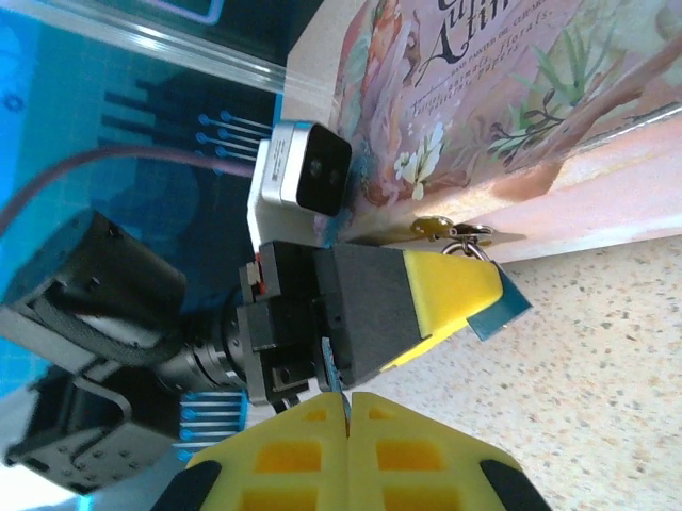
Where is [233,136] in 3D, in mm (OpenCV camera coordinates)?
(-218, -247, 836)

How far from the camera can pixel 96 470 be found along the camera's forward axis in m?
0.232

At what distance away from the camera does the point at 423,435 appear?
0.071 m

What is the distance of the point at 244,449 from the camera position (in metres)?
0.067

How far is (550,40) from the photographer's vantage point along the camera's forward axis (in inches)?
4.93

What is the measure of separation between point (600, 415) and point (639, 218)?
98 millimetres

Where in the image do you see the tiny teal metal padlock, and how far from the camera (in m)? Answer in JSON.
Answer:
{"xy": [503, 313], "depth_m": 0.165}

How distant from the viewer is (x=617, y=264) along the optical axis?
0.193 meters

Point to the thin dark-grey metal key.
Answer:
(331,375)

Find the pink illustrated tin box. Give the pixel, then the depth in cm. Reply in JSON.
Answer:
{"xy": [512, 95], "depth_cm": 13.6}

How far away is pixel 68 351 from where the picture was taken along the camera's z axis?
0.656 ft

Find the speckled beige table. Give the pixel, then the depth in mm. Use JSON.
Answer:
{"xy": [598, 405], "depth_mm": 192}

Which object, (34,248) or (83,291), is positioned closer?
(83,291)

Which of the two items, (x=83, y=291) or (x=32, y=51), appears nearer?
(x=83, y=291)

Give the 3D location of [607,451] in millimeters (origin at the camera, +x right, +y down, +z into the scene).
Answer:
(119, 86, 186)

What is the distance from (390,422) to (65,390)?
0.221 metres

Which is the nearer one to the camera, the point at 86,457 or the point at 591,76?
the point at 591,76

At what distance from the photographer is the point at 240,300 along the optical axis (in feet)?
0.695

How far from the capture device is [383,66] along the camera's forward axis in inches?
9.05

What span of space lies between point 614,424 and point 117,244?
243mm

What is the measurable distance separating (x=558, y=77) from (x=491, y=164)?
3.1cm
